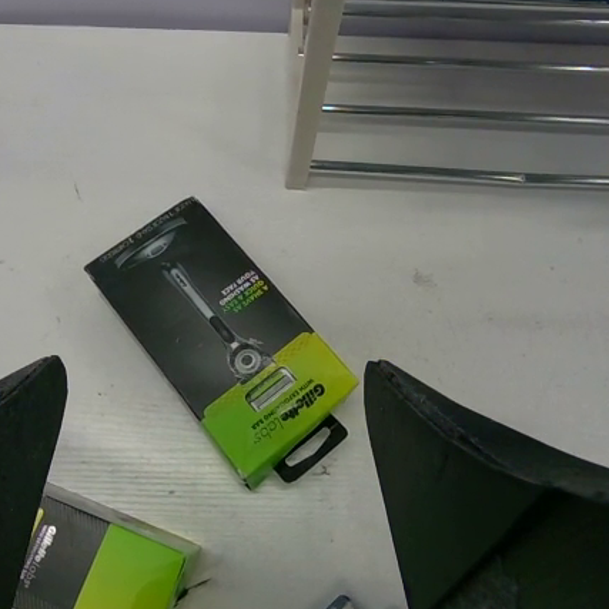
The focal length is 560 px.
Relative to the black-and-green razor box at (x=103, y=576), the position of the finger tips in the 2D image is higher.
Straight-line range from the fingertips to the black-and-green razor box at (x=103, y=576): 19 centimetres.
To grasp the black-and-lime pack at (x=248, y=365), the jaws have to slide right.
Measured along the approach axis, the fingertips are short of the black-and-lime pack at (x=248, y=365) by 12 centimetres.
